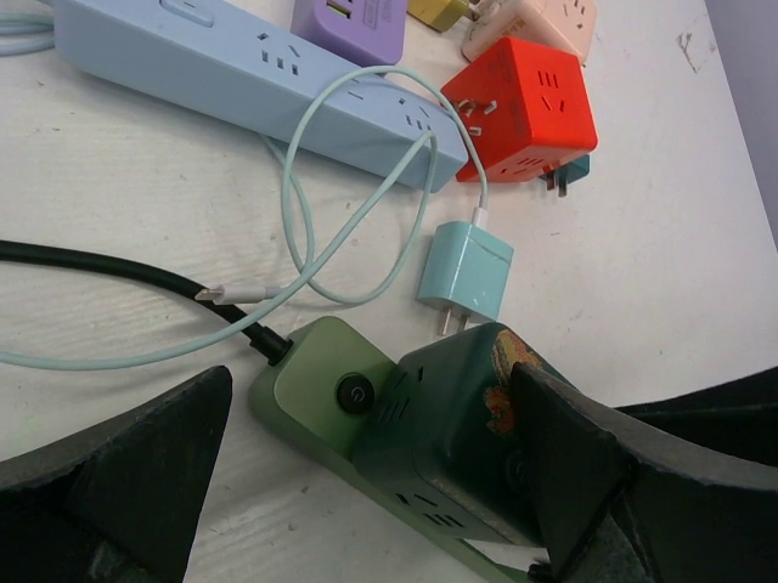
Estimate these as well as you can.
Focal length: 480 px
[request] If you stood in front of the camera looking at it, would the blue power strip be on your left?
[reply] No.
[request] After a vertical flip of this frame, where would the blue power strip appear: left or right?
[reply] Left.
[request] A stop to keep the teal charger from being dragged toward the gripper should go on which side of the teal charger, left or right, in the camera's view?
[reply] Left.
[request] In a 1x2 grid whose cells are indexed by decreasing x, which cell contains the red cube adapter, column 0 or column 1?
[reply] Column 0.
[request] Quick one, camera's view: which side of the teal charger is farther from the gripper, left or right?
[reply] Right.
